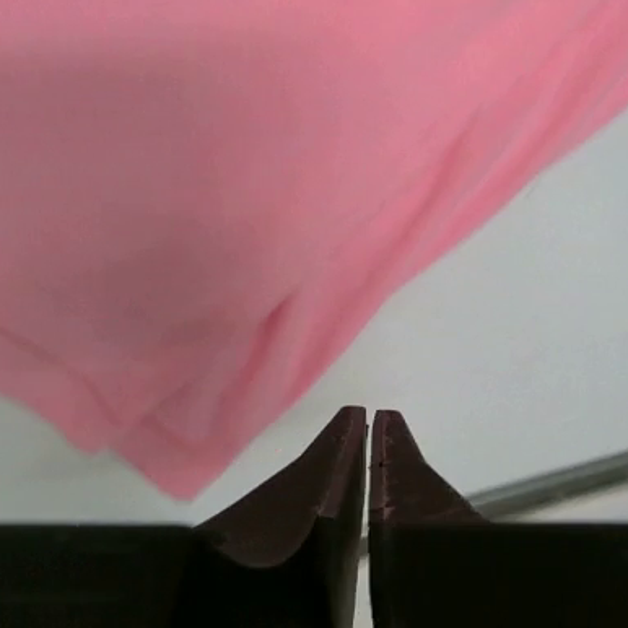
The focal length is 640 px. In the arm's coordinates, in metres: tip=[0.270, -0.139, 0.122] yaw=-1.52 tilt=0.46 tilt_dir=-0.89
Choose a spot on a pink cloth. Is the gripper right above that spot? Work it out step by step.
Pink cloth: at (168, 166)
Going straight down, the gripper lands at: (267, 234)
Offset right in the picture ≈ -0.030 m
Offset up in the picture ≈ 0.030 m
Picture right, in the arm's axes = (cos(yaw), sin(yaw)) = (cos(-1.52), sin(-1.52)) = (0.051, -0.999)
Picture up, in the arm's axes = (-sin(yaw), cos(yaw)) = (0.999, 0.051)
Move = offset right · picture right + offset up · picture up = -0.030 · (0.051, -0.999) + 0.030 · (0.999, 0.051) = (0.028, 0.032) m
Goal = tip + move = (0.270, -0.139) + (0.028, 0.032) = (0.298, -0.107) m
Length of the move = √(0.028² + 0.032²) = 0.043 m
Lined up (within 0.02 m)? 0.043 ≥ 0.02, so no
